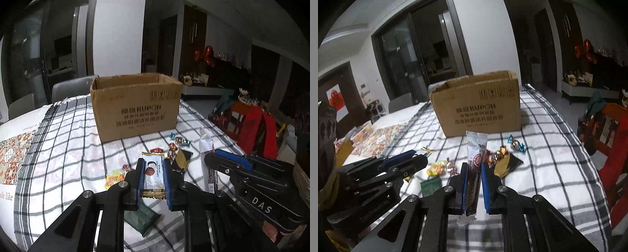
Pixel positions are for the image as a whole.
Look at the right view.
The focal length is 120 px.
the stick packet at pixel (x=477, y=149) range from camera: 5 inches.
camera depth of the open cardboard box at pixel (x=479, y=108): 12 inches.
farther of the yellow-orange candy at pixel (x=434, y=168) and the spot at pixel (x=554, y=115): The spot at pixel (x=554, y=115).
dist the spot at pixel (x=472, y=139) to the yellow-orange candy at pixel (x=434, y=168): 7 inches.
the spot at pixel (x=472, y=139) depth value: 5 inches.
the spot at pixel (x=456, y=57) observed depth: 55 inches.
